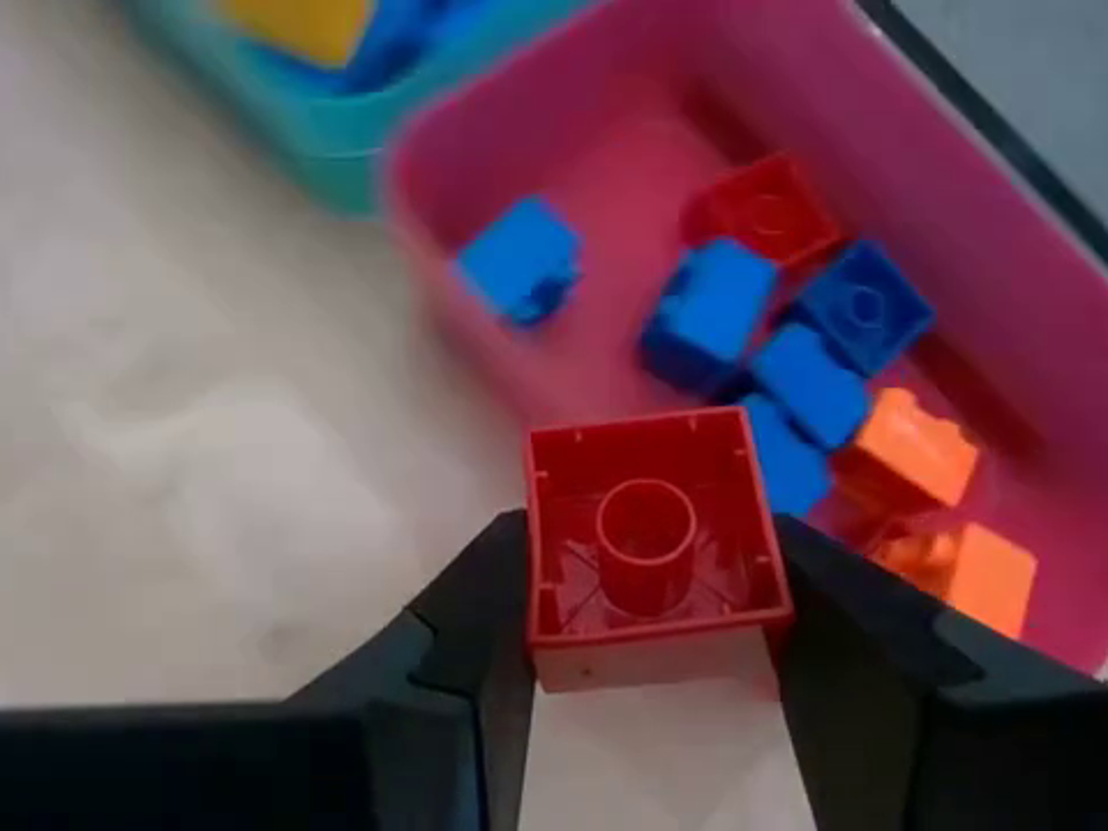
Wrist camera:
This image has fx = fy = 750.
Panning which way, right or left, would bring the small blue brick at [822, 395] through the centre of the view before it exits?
right

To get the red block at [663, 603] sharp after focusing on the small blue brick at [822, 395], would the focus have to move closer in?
yes

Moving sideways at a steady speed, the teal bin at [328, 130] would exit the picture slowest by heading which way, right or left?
right

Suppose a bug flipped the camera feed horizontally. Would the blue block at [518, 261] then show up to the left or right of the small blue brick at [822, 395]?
right

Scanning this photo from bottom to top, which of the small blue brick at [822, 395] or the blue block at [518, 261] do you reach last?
the blue block

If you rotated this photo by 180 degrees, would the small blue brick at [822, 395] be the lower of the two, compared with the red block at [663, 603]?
yes

